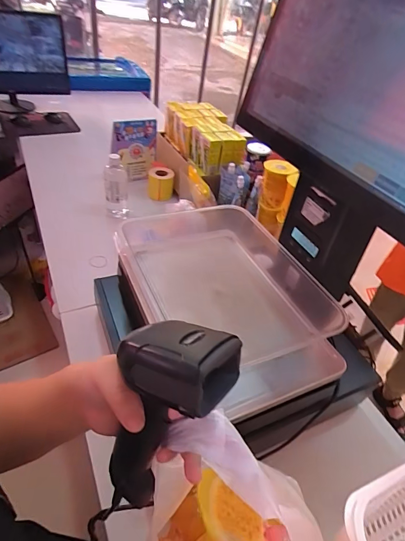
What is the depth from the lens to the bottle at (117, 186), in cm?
99.4
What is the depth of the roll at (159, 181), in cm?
112.2
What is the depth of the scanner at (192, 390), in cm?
25.2
